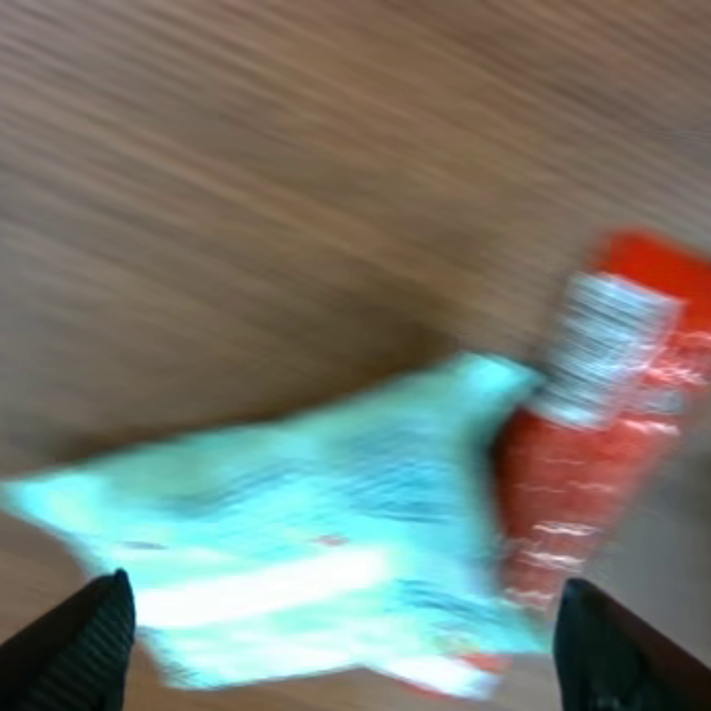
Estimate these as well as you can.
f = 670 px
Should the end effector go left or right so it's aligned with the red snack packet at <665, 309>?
Easy: right.
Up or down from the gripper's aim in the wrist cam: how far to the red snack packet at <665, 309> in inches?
Should be 0.9 inches up.
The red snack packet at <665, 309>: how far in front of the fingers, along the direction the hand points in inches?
About 2.5 inches.
